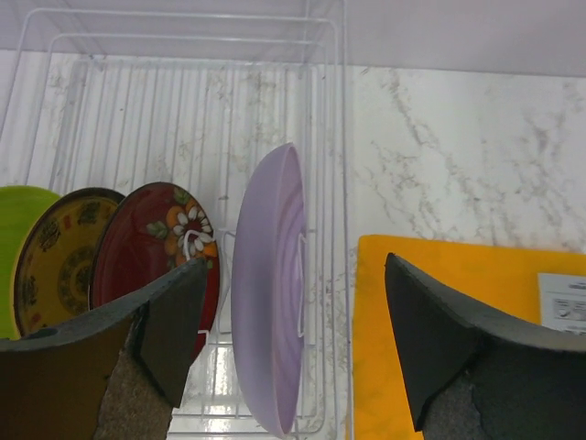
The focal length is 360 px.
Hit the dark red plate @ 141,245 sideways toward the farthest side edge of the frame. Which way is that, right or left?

right

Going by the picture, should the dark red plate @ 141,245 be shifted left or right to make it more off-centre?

left

